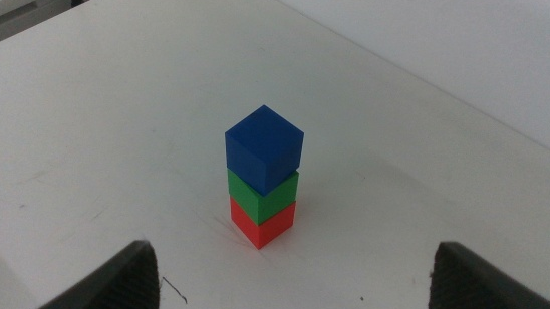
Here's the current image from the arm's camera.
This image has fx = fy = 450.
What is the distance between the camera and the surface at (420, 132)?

It's roughly 60.6 centimeters from the lens.

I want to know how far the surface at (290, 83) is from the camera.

64.3 centimeters or so.

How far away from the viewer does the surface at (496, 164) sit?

Close to 58.5 centimeters.

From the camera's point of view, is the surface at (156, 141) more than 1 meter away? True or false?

False.

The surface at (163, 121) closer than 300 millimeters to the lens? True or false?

False.

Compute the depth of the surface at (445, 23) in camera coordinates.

Its depth is about 61.4 centimeters.

